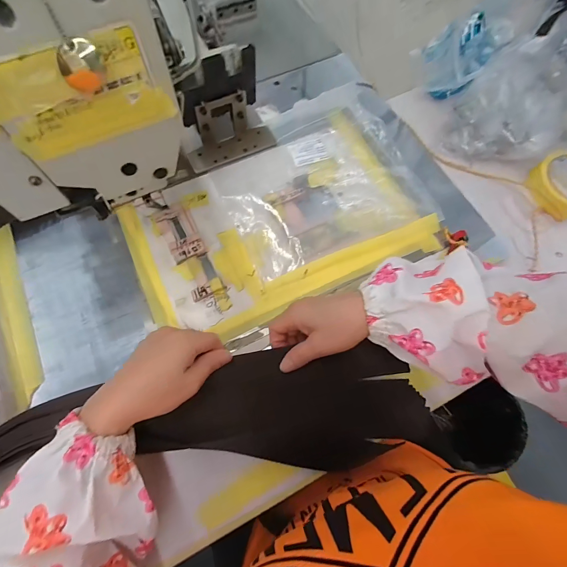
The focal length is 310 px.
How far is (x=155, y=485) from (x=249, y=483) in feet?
0.314

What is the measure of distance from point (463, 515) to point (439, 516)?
13mm

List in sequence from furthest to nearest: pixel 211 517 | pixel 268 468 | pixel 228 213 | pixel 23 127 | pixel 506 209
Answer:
pixel 506 209 > pixel 228 213 > pixel 268 468 > pixel 211 517 > pixel 23 127

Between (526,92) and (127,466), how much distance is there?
0.606 metres

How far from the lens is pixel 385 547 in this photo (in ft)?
0.602

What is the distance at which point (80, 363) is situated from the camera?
13.04 inches

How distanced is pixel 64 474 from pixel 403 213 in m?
0.437

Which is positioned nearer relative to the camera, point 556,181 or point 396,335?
point 396,335

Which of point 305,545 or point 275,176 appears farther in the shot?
point 275,176

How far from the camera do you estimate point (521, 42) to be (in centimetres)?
39.9

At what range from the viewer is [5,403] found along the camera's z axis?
1.001ft

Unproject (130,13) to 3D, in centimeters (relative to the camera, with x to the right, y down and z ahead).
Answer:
(-8.8, -15.3, 17.9)

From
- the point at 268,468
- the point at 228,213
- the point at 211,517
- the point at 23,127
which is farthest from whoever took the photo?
the point at 228,213

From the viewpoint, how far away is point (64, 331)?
340mm

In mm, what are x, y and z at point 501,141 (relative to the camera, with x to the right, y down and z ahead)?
(294, -192, 450)

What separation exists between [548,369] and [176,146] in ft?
1.109

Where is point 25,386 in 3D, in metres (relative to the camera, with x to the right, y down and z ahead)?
(-0.278, 0.111, 0.315)

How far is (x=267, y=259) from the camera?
385mm

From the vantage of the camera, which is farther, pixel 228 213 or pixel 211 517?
pixel 228 213

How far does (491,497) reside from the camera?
0.189m

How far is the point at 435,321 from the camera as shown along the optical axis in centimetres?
23.6

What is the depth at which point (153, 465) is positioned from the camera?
295mm

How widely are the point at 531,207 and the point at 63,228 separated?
2.050ft
